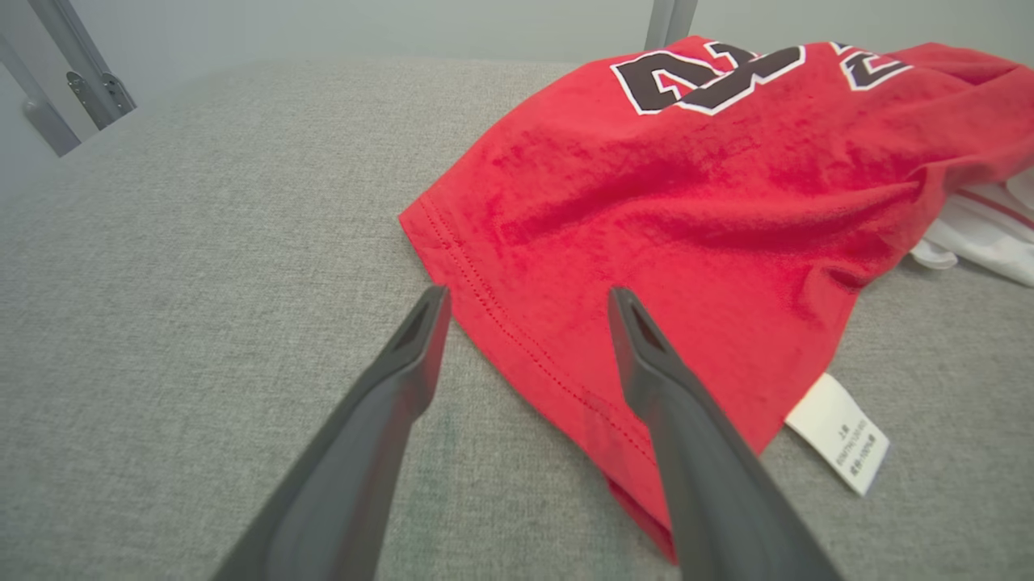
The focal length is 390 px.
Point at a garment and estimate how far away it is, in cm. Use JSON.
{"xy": [716, 176], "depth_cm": 18.5}
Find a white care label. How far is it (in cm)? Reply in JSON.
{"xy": [827, 418], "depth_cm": 13.2}
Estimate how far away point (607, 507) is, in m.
0.122
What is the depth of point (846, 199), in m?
0.171
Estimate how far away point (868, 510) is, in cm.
12.0
